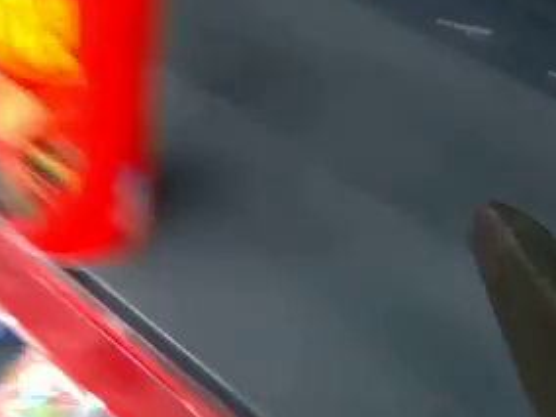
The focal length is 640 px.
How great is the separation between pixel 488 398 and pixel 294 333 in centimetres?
8.3

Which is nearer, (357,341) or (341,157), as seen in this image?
(357,341)

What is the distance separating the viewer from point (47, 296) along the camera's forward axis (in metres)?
0.269

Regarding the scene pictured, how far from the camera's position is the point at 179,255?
0.293m

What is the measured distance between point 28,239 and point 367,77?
0.781 ft

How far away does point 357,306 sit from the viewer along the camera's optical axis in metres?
0.297

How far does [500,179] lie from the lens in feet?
1.226

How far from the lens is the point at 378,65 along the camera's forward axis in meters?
0.421

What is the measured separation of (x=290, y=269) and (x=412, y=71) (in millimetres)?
183

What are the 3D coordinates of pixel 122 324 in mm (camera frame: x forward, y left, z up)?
(262, 65, -49)

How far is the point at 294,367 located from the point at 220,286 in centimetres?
4.8

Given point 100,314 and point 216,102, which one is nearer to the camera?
point 100,314

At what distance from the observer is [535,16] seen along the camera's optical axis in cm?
42.0

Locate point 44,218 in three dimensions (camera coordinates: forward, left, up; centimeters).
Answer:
(23.9, 9.0, -0.4)

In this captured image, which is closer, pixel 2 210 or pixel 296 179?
pixel 2 210

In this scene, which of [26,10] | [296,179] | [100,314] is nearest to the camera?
[26,10]

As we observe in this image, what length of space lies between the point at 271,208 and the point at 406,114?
11.8 cm

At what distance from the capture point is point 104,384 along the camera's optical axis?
26.1 centimetres

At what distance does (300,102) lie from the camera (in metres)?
0.383

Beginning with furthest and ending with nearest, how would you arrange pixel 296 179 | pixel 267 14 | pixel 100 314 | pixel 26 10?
pixel 267 14, pixel 296 179, pixel 100 314, pixel 26 10

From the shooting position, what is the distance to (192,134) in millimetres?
348

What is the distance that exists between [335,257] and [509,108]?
0.172 m

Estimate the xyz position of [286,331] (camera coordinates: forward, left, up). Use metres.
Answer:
(0.279, -0.003, -0.053)
